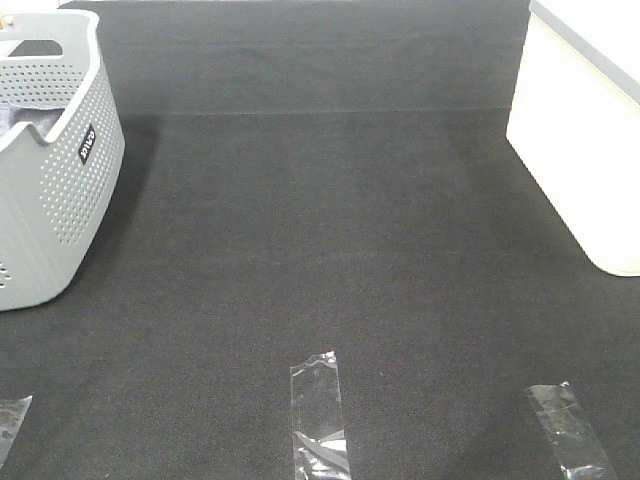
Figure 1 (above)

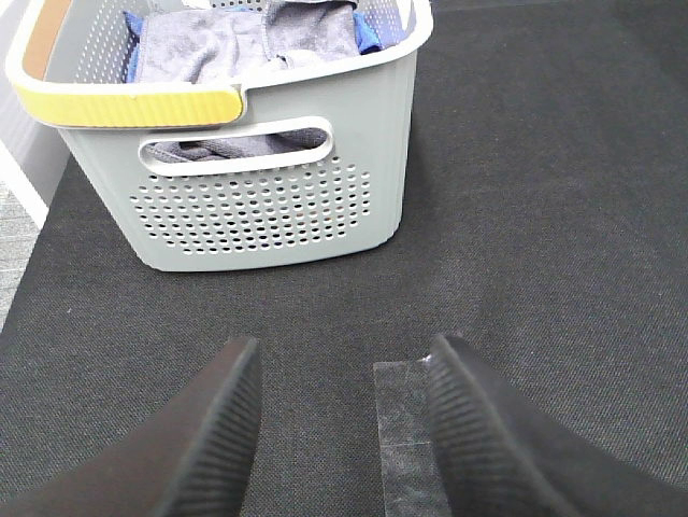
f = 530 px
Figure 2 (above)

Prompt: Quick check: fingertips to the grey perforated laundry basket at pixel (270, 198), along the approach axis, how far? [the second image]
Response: 0.260 m.

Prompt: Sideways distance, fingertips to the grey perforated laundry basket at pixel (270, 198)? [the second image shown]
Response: Left: 0.047 m.

